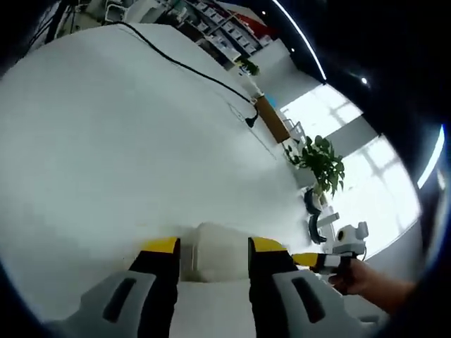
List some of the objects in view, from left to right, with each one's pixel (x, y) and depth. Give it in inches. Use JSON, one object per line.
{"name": "green potted plant", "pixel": [252, 69], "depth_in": 107.2}
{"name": "brown cardboard box", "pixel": [268, 115], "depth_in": 32.5}
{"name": "green potted plant", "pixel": [319, 156], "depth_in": 31.9}

